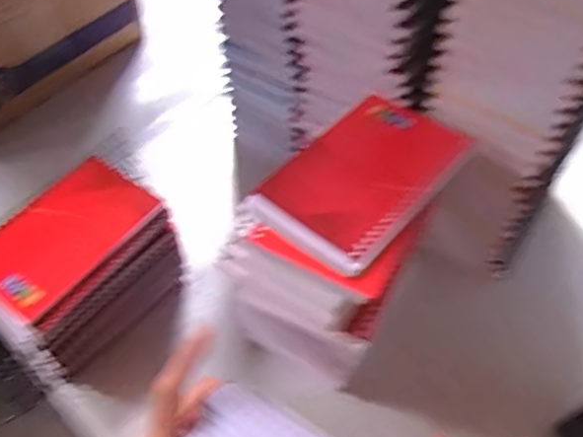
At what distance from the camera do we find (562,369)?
466 mm

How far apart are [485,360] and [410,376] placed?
59 millimetres

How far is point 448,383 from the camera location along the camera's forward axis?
0.49 m

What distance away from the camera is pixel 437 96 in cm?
41.1

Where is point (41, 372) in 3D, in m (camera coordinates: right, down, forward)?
(-0.175, 0.107, 0.396)

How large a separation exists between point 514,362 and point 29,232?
379 millimetres

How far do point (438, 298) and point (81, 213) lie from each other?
0.29 meters

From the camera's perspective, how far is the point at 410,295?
50.6 centimetres

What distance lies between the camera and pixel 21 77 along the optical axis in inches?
23.11

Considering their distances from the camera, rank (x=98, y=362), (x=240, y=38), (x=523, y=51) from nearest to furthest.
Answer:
1. (x=523, y=51)
2. (x=98, y=362)
3. (x=240, y=38)

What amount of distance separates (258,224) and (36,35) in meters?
0.38

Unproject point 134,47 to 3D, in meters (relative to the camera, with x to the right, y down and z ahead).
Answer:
(-0.193, -0.209, 0.699)

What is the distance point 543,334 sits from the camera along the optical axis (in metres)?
0.48

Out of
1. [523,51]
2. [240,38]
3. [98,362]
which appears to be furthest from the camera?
[240,38]

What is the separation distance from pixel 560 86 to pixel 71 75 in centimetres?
49.5

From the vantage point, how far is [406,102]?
424 mm

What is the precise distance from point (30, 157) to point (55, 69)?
10.5 cm

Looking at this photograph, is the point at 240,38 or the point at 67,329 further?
the point at 240,38

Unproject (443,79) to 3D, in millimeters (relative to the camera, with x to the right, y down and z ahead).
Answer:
(99, -93, 402)

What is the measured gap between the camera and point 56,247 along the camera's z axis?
388 millimetres

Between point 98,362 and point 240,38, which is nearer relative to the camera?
point 98,362

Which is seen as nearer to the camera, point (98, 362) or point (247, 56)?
point (98, 362)

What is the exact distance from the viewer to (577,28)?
1.090 ft
